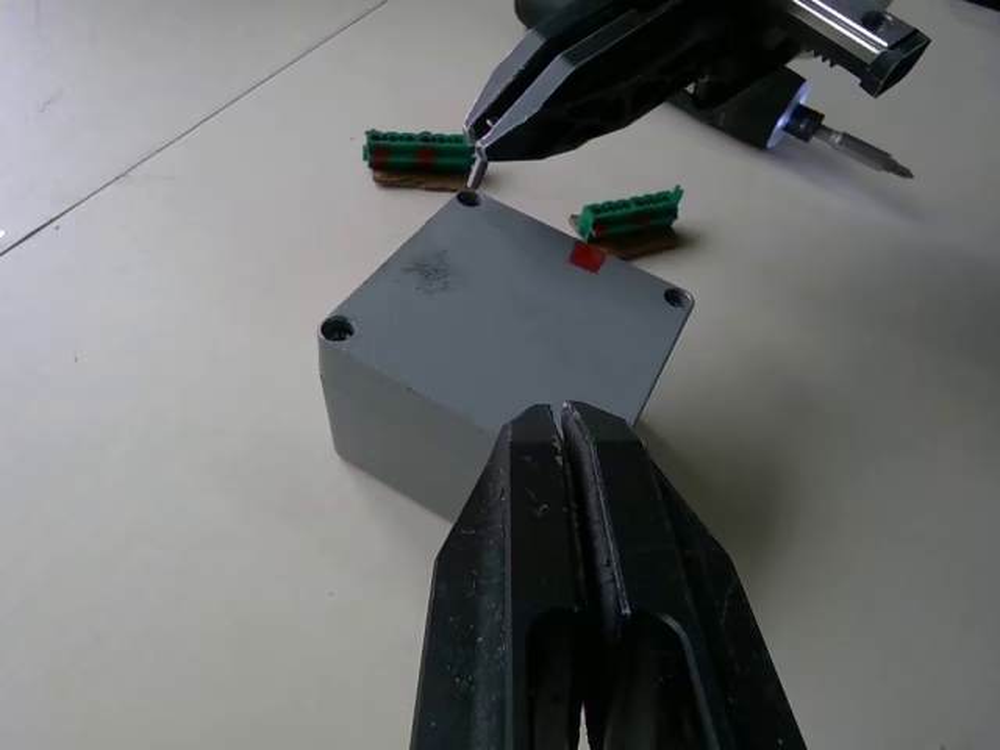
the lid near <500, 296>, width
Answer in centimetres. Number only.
7.6
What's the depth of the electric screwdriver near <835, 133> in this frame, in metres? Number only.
0.319
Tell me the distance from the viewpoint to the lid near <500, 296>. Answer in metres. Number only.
0.162
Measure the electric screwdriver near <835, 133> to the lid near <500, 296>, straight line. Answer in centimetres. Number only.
25.8
